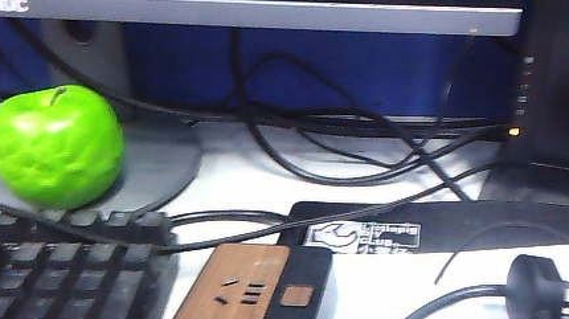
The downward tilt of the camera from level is 29°.
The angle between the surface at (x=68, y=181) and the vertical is 8°.
